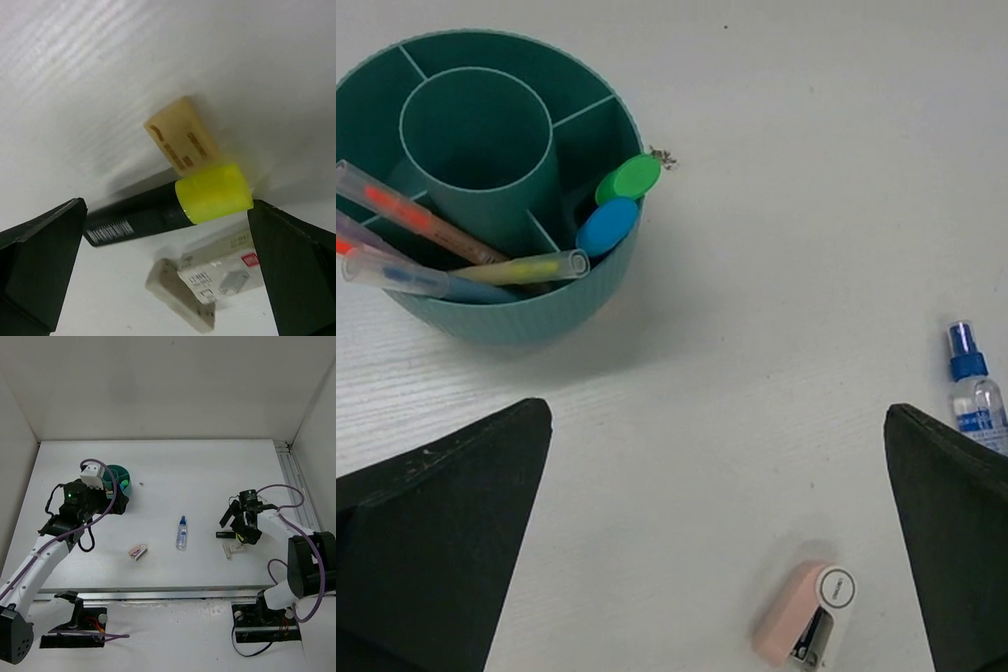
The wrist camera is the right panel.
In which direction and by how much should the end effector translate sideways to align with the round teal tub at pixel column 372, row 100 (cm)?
17.4 to the left

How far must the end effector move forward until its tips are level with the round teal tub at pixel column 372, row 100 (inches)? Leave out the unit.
7.2

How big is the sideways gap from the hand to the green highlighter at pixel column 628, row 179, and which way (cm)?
4.4 to the left

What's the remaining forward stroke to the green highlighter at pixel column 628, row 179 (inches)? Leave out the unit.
5.5

